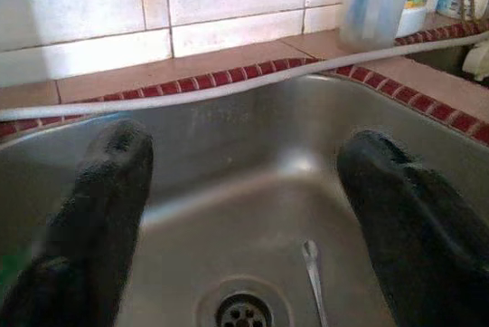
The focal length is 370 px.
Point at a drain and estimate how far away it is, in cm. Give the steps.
Pixel: (242, 315)
Edges: (216, 317), (270, 317)
Size in pixels = 270 - 216 = 54 px
Actual size: about 4.7 cm
Distance from the camera = focal length * actual size / size in pixels = 370 * 4.7 / 54 = 32.2 cm
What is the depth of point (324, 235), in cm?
39.3
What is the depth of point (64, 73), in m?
0.371
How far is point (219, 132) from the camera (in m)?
0.391
